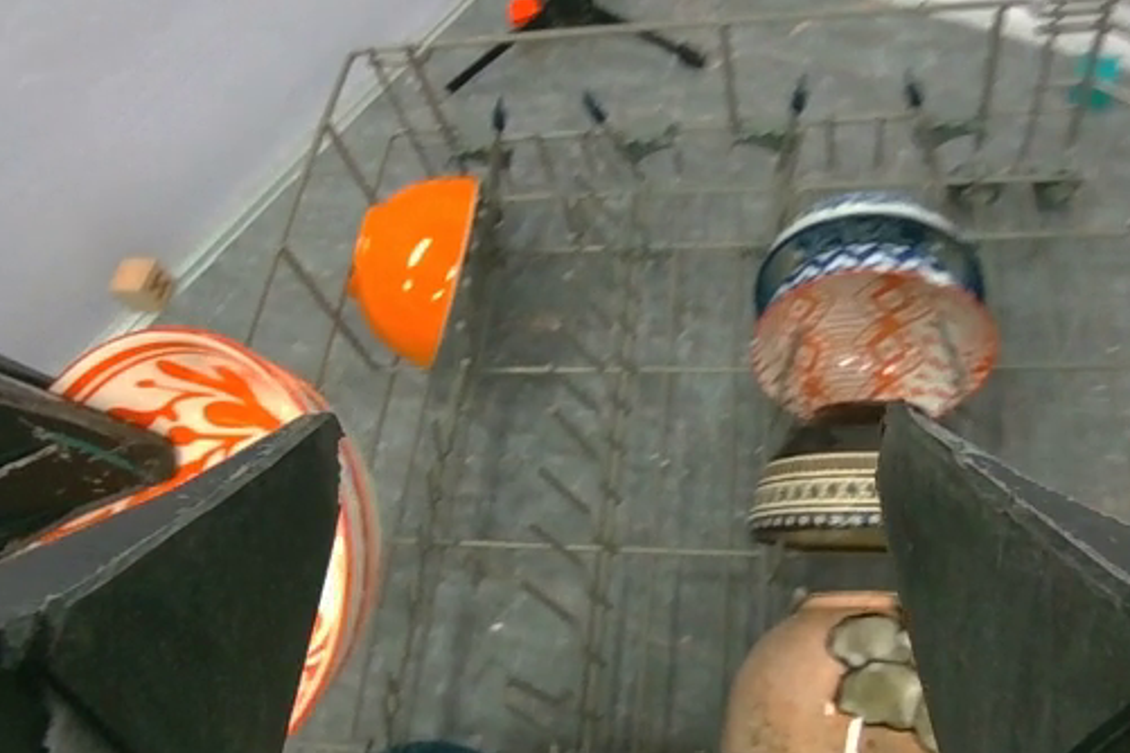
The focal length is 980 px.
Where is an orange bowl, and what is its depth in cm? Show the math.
Position in the image: (413, 235)
Edges: (385, 347), (427, 180)
Size in the image = √((427 − 385)² + (347 − 180)²) = 172 px
Real size ≈ 9.8 cm
Distance from the camera = focal length × real size / size in the image = 980 × 9.8 / 172 = 55.8 cm
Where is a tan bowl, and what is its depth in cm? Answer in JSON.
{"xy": [824, 715], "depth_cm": 34.6}
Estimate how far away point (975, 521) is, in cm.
11.0
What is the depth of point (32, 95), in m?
0.67
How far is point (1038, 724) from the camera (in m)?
0.09
